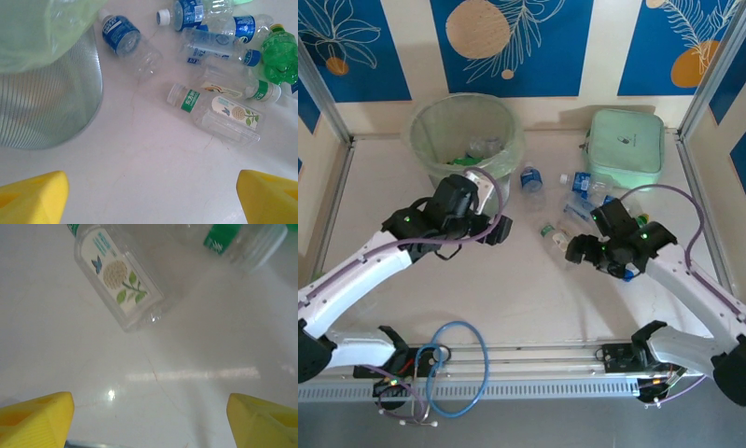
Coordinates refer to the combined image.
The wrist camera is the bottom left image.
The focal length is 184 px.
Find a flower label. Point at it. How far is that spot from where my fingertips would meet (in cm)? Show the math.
Where the fingertips would meet: pixel (150, 401), depth ≈ 9.4 cm
Flower label: pixel (119, 282), depth ≈ 15.6 cm
Forward = object depth - fingertip depth = 15.6 - 9.4 = 6.2 cm
Right of the fingertips ≈ -2.6 cm
Down from the fingertips ≈ -7.9 cm
Straight-line distance = √(forward² + right² + down²) = √(6.2² + (-2.6)² + (-7.9)²) = 10.4 cm
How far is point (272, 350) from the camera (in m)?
0.180
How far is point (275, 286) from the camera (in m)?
0.167
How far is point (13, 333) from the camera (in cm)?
31.2
